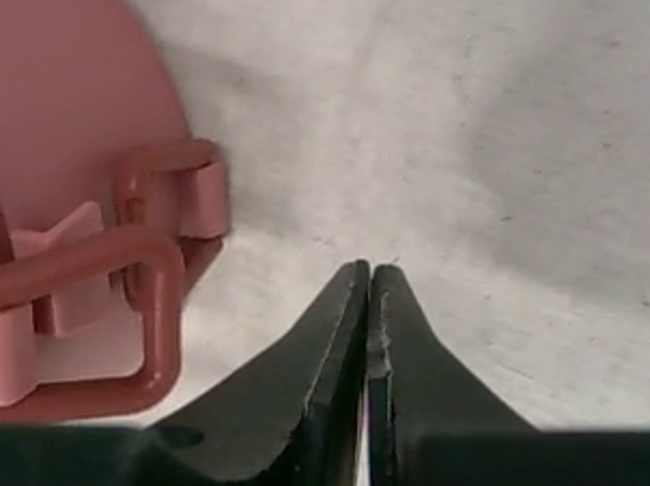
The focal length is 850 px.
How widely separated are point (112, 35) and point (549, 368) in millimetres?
127

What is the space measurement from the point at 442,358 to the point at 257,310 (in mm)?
128

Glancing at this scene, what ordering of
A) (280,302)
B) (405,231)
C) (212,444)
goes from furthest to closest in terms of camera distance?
(280,302) → (405,231) → (212,444)

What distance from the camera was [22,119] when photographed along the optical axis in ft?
0.536

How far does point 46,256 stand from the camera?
0.152m

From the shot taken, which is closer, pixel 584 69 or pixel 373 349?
pixel 373 349

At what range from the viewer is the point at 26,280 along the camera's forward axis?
0.149 meters

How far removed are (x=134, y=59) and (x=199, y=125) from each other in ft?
0.077

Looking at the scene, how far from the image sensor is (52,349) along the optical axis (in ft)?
0.526

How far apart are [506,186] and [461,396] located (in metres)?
0.104

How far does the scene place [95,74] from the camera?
18.5 cm

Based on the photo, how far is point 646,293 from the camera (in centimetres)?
17.9

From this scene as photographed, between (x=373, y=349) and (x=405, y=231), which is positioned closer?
(x=373, y=349)

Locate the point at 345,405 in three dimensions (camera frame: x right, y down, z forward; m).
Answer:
(0.002, 0.016, 0.086)

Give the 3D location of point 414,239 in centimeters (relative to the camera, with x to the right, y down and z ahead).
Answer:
(2.1, -0.1, 19.8)

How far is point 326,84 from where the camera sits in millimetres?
194

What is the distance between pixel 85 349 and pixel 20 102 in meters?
0.049

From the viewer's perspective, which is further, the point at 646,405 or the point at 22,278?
the point at 646,405

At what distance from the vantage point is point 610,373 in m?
0.189

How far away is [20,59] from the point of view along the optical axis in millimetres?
169

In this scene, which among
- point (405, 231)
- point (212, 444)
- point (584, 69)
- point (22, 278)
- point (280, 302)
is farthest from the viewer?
point (280, 302)

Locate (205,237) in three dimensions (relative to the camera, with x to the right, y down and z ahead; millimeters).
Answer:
(-28, -2, 206)
